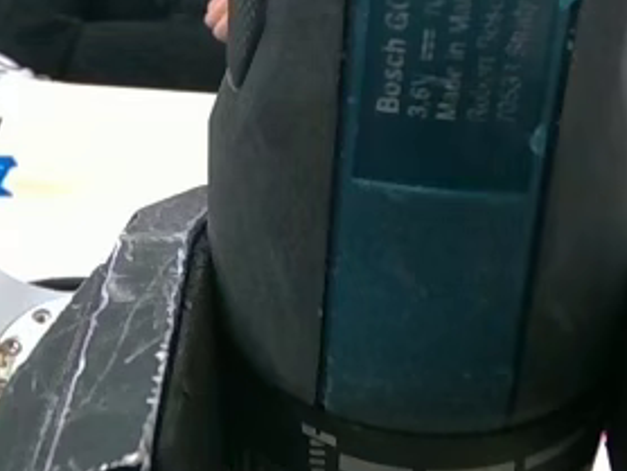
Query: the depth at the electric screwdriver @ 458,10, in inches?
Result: That's 2.3 in.
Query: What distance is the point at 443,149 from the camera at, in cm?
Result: 6.1 cm.
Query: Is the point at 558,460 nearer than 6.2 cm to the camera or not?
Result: No.
